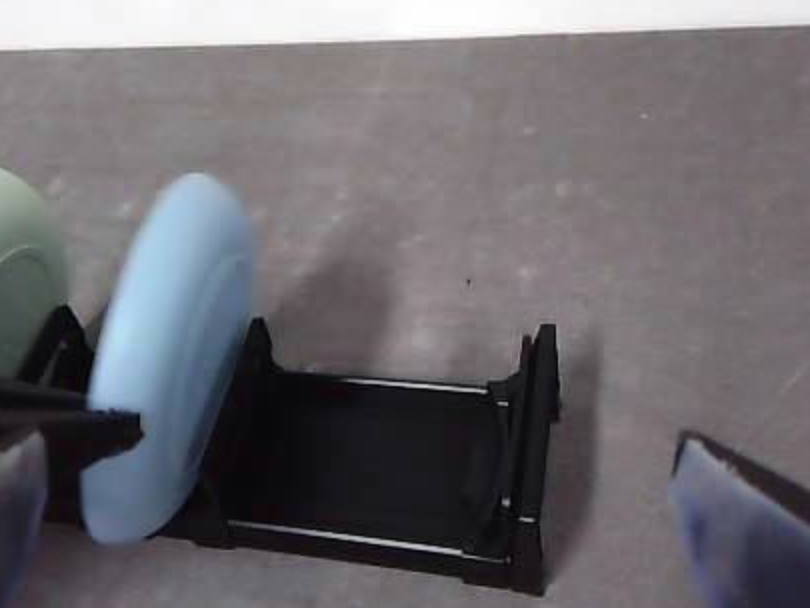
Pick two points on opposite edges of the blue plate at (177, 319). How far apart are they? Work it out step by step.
Actual span ≈ 18.2 cm
Edges: (108, 541), (218, 182)
Span in the image = sqrt((218 - 108)^2 + (541 - 182)^2) = 375 px
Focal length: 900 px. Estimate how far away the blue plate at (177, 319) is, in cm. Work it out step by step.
Distance = focal length * actual span / span in the image = 900 * 18.2 / 375 = 43.7 cm
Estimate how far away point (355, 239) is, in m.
0.668
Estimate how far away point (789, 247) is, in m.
0.592
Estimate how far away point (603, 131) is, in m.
0.699
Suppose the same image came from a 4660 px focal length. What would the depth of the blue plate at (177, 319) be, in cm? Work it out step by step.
Distance = focal length * actual span / span in the image = 4660 * 18.2 / 375 = 226.2 cm
